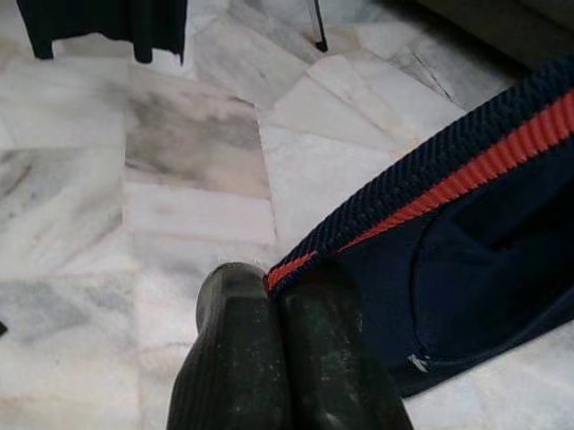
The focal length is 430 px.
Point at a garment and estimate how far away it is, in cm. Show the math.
Pixel: (151, 23)
Edge pixels: (28, 31), (184, 31)
Apparent size = 184 − 28 = 156 px
Physical size ≈ 30.2 cm
Distance from the camera = focal length × physical size / apparent size = 430 × 30.2 / 156 = 83.2 cm
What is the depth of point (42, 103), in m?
0.97
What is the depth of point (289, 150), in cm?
100.4
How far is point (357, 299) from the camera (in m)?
0.07
